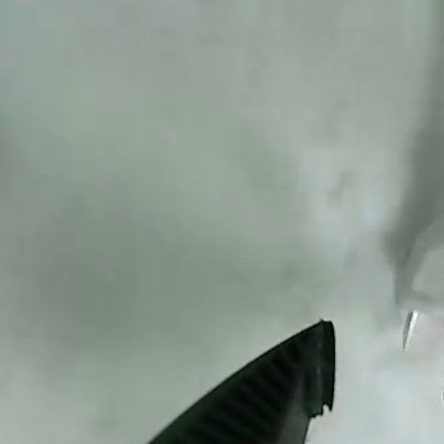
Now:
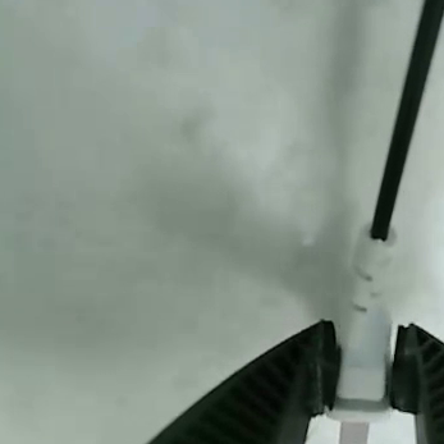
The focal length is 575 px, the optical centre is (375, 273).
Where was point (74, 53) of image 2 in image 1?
[260, 127]
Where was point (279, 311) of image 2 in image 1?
[364, 352]
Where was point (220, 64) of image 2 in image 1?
[368, 148]
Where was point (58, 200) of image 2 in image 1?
[208, 238]
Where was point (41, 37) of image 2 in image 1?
[238, 112]
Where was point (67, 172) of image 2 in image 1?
[223, 216]
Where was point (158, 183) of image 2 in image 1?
[294, 233]
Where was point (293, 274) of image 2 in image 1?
[383, 320]
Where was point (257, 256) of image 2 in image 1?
[358, 301]
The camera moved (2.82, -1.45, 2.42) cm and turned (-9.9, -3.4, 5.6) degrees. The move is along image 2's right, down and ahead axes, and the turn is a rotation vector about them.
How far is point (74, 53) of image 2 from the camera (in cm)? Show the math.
In image 1: (260, 127)
Lens distortion: small
Corrected for the turn = (260, 127) rotated by (9.9, 3.4, -5.6) degrees = (270, 29)
Shift in x = 270 - 74 = 196 px
Pixels from centre = 270 - 375 = -105 px
Depth = (focal length × move right - pixels from centre × move ahead) / shift = (575 × 2.82 - (-105) × 2.42) / 196 = (1621.5 - (-254.1)) / 196 = 1875.6 / 196 = 9.6 cm
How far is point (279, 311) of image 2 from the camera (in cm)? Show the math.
In image 1: (364, 352)
Lens distortion: small
Corrected for the turn = (364, 352) rotated by (9.9, 3.4, -5.6) degrees = (401, 251)
Shift in x = 401 - 279 = 122 px
Pixels from centre = 401 - 375 = 26 px
Depth = (focal length × move right - pixels from centre × move ahead) / shift = (575 × 2.82 - 26 × 2.42) / 122 = (1621.5 - 62.92) / 122 = 1558.58 / 122 = 12.8 cm
